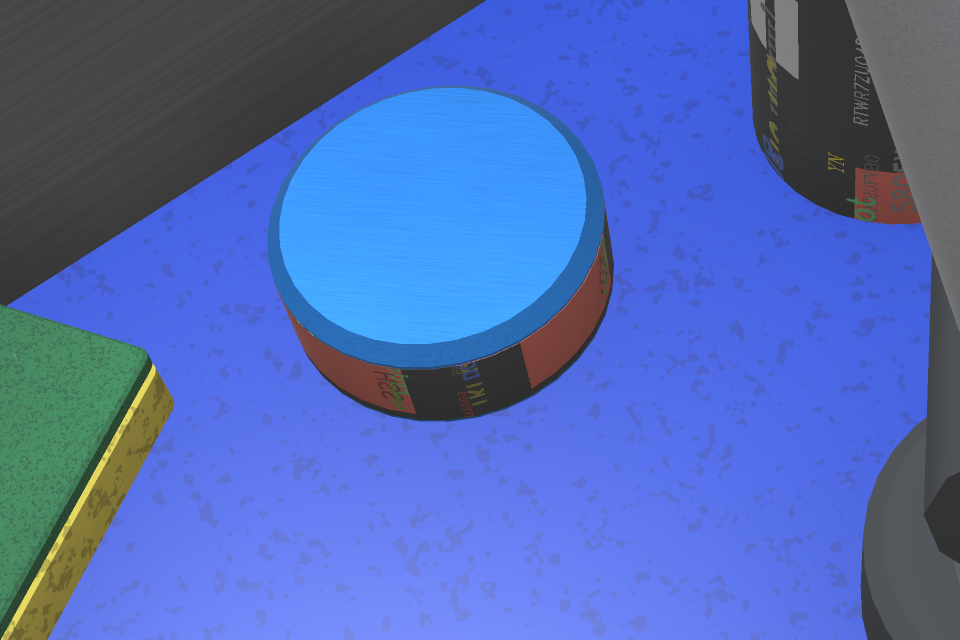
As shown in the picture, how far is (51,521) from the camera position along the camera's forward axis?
45.8cm

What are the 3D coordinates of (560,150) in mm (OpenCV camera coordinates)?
(20, -42, 483)

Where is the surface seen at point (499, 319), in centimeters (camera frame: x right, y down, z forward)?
(0.5, 0.0, 45.9)

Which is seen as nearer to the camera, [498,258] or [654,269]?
[498,258]

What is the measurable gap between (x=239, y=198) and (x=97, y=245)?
0.134 ft

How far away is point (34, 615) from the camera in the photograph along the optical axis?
460 mm

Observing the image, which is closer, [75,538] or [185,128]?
[75,538]

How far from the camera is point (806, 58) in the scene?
45.1cm

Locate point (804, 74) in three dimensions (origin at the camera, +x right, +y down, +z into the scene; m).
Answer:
(0.077, -0.058, 0.457)

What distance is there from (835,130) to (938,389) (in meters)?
0.144

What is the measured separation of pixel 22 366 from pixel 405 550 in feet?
0.348

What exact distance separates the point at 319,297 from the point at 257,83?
83 mm

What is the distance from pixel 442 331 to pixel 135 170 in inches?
4.40

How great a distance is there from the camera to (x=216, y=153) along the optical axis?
0.535 m

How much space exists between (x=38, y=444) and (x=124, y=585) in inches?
1.60

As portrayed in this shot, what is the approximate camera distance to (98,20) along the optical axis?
1.561 feet

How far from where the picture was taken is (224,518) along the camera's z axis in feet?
1.581

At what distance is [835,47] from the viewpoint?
441 millimetres

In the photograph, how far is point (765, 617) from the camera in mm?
447

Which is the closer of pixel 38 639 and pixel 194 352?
pixel 38 639

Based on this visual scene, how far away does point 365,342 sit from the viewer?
462mm
